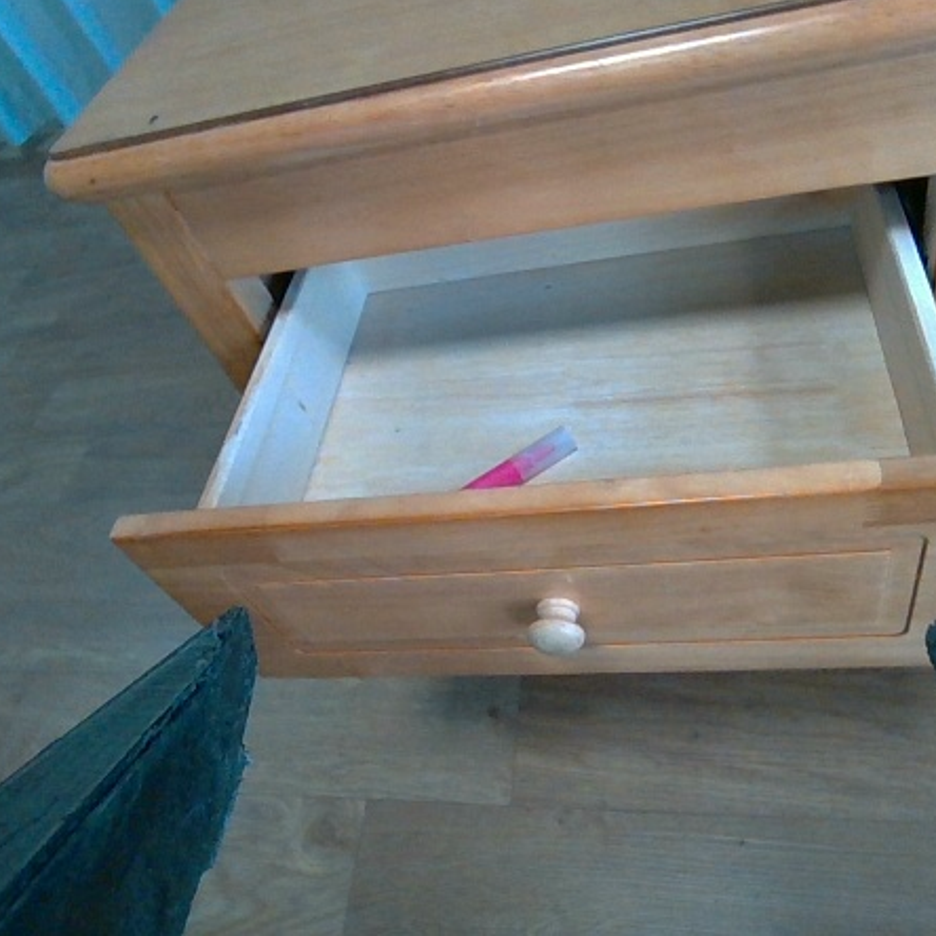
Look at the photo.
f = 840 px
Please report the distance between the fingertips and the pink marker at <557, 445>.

36.5 cm.

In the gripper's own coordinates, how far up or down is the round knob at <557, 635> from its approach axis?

17.3 cm down.

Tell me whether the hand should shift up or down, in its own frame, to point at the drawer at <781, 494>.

Down.

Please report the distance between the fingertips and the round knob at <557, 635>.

25.3 cm.

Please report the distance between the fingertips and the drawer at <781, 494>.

20.7 cm.

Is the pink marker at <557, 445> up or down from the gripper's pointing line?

Down.

